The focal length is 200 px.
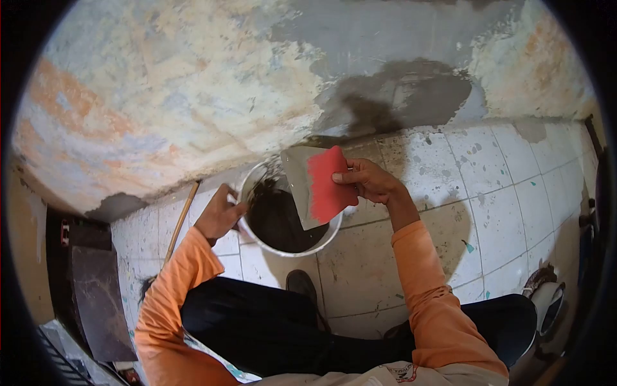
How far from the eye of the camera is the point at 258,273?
67.8cm

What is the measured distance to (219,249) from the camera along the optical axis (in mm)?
739

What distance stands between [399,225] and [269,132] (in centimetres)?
47.4

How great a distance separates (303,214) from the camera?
0.40 meters

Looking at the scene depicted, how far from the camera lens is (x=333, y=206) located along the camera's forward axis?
16.23 inches

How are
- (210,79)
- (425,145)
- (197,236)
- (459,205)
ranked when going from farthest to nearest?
1. (425,145)
2. (459,205)
3. (210,79)
4. (197,236)

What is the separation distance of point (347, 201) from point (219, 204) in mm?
261

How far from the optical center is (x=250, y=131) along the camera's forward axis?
57.9 centimetres

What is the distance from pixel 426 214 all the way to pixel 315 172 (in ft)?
1.44

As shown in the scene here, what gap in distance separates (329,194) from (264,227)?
0.31m

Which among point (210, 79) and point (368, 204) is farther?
point (368, 204)

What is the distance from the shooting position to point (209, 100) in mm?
405

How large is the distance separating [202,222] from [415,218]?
0.41m

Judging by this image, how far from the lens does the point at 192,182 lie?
84.4cm

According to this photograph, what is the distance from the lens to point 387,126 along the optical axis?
660mm

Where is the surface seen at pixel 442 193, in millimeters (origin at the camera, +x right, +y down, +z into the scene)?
(472, -13, 593)

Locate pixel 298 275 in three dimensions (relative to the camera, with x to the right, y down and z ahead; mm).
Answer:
(-37, 255, 611)

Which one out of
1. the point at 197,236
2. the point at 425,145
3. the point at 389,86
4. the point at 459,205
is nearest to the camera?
the point at 197,236

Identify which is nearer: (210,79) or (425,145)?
(210,79)

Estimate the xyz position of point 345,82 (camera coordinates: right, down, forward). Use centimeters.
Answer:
(8.9, -28.9, 43.6)

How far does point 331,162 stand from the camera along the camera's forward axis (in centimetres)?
42.5

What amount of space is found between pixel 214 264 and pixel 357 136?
0.64m

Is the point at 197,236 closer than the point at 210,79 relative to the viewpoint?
Yes
